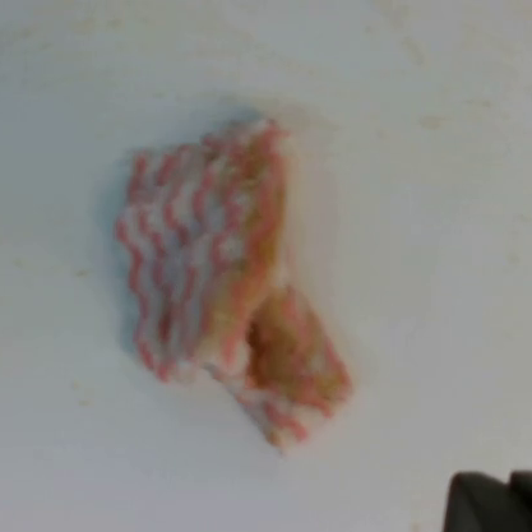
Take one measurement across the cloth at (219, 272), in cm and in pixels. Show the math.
Actual size: about 12.4 cm
Endpoints: (186, 144), (259, 426)
Size in the image = sqrt((259 - 186)^2 + (426 - 144)^2) = 291 px
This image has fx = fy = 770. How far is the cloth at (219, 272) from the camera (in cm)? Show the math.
Depth = focal length * actual size / size in the image = 770 * 12.4 / 291 = 32.8 cm
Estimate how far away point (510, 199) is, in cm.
30.4
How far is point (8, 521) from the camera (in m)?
0.332
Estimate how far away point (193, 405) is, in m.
0.321
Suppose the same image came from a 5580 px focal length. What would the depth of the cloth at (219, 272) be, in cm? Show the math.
Depth = focal length * actual size / size in the image = 5580 * 12.4 / 291 = 237.8 cm
